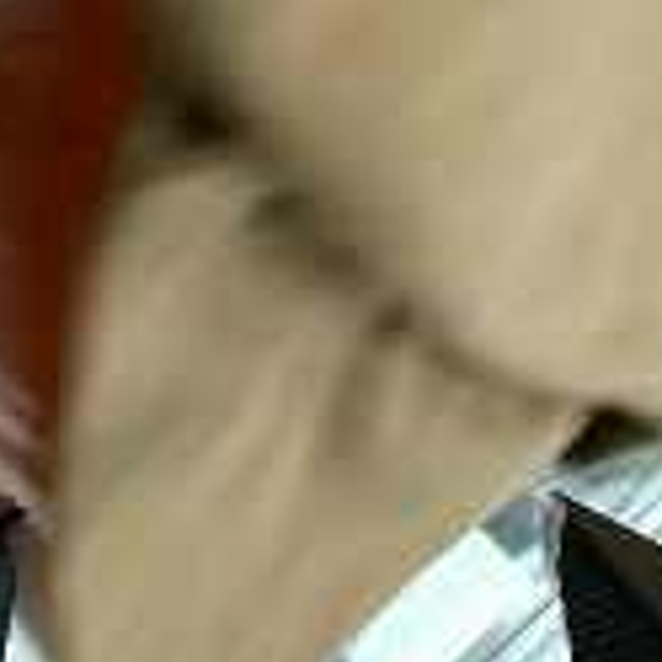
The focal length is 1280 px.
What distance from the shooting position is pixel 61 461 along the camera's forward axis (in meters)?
0.185

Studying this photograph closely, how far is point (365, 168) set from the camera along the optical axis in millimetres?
182

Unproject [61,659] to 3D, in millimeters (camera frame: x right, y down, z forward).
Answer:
(-46, 56, 217)

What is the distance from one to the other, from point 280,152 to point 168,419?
0.161 ft

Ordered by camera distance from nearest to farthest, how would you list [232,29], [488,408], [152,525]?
1. [232,29]
2. [152,525]
3. [488,408]

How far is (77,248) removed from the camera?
6.26 inches

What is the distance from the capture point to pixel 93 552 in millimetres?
205

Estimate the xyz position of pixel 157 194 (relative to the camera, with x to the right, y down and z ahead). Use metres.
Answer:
(-0.022, -0.017, 0.163)

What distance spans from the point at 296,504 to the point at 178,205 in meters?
0.098

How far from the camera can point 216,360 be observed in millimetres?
198

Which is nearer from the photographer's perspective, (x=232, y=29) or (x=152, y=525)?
(x=232, y=29)

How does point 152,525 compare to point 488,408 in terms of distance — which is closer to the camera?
point 152,525

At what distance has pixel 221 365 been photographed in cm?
20.0

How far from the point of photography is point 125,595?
0.723ft

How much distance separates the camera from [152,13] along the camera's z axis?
0.461 feet

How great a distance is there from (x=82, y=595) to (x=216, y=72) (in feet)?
0.322

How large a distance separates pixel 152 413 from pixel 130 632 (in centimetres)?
5.6

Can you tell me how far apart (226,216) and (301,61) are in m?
0.028

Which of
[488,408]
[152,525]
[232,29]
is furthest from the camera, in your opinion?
[488,408]

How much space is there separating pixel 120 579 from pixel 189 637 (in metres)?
0.038

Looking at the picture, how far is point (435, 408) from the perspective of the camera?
272 mm

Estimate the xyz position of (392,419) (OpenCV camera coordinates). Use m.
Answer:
(0.012, 0.018, 0.260)

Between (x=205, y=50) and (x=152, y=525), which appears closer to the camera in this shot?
(x=205, y=50)
